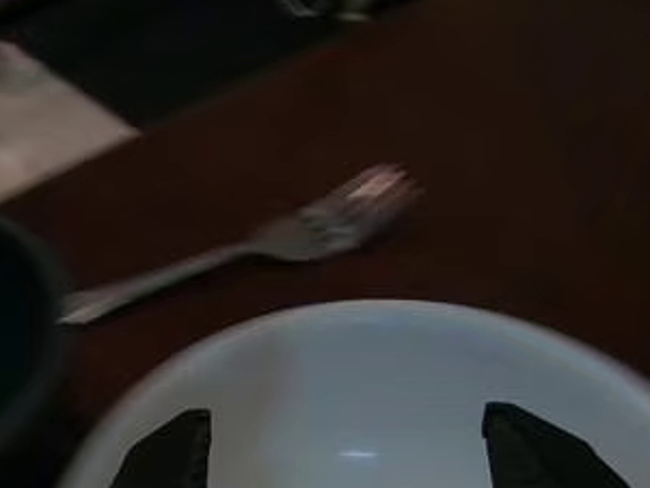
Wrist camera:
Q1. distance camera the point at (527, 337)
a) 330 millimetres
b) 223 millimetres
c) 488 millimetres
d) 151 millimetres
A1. b

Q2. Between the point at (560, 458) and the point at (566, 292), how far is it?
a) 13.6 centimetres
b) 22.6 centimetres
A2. b

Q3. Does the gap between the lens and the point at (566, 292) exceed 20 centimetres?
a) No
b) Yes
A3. b

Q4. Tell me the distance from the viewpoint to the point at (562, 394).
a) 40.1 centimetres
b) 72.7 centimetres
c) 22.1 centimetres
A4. c

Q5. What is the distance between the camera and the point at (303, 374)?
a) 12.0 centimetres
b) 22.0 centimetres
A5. b

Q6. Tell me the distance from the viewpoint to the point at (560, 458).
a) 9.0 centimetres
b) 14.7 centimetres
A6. a

